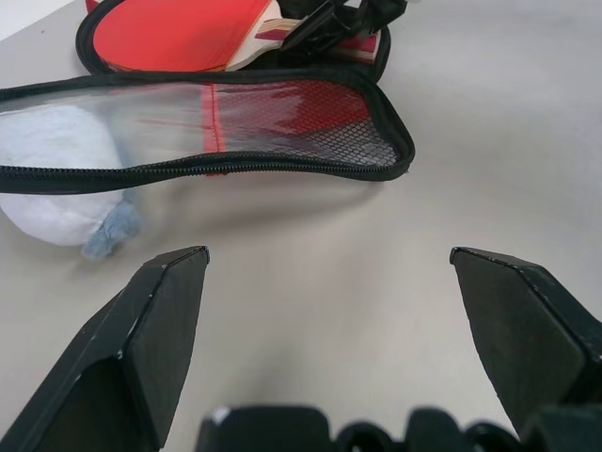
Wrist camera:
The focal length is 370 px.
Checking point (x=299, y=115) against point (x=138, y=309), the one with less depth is point (x=138, y=309).
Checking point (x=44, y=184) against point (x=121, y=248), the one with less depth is point (x=44, y=184).
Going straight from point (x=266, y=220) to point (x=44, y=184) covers 10.7 cm.
